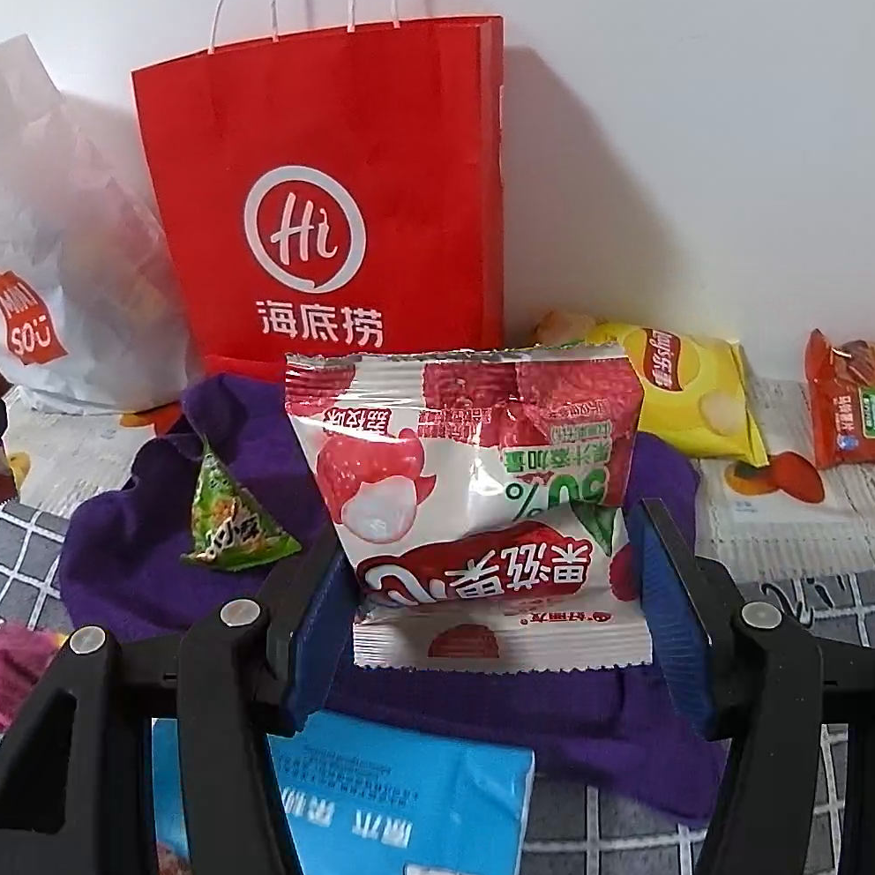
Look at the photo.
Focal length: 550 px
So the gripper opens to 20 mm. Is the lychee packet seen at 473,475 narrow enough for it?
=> no
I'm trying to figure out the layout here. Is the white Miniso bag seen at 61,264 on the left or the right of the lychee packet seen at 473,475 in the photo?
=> left
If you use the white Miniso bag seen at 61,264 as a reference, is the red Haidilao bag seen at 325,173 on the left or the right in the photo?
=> right
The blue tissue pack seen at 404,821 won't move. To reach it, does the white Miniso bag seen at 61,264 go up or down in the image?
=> down
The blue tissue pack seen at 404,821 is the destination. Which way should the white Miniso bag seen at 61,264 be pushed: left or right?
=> right
